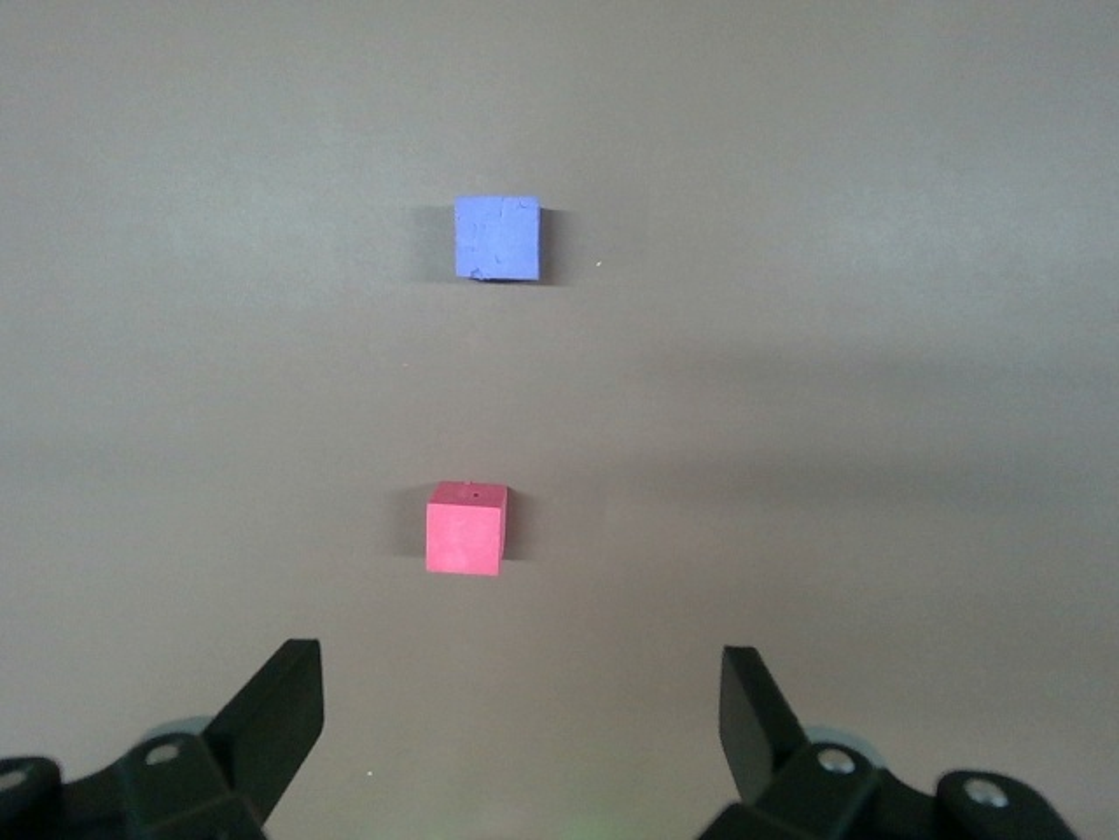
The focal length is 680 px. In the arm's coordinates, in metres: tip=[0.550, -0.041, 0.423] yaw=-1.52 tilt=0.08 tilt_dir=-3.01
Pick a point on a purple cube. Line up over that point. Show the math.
Purple cube: at (495, 226)
Where the gripper would land: (549, 416)
Offset right in the image ≈ -0.036 m
Offset up in the image ≈ 0.152 m
Image right, in the arm's axes = (cos(yaw), sin(yaw)) = (cos(-1.52), sin(-1.52)) = (0.051, -0.999)
Image up, in the arm's axes = (-sin(yaw), cos(yaw)) = (0.999, 0.051)
Move = offset right * image right + offset up * image up = -0.036 * (0.051, -0.999) + 0.152 * (0.999, 0.051) = (0.150, 0.044) m
Goal = tip + move = (0.550, -0.041) + (0.150, 0.044) = (0.700, 0.003) m
Distance to move = sqrt(0.150^2 + 0.044^2) = 0.156 m
Lined up already (within 0.02 m)? 0.156 >= 0.02, so no
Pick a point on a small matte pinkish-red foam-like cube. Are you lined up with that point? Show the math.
Small matte pinkish-red foam-like cube: at (464, 508)
Where the gripper would land: (549, 416)
Offset right in the image ≈ -0.069 m
Offset up in the image ≈ -0.065 m
Image right, in the arm's axes = (cos(yaw), sin(yaw)) = (cos(-1.52), sin(-1.52)) = (0.051, -0.999)
Image up, in the arm's axes = (-sin(yaw), cos(yaw)) = (0.999, 0.051)
Move = offset right * image right + offset up * image up = -0.069 * (0.051, -0.999) + (-0.065) * (0.999, 0.051) = (-0.068, 0.066) m
Goal = tip + move = (0.550, -0.041) + (-0.068, 0.066) = (0.482, 0.025) m
Distance to move = sqrt((-0.068)^2 + 0.066^2) = 0.095 m
Lined up (within 0.02 m)? 0.095 >= 0.02, so no
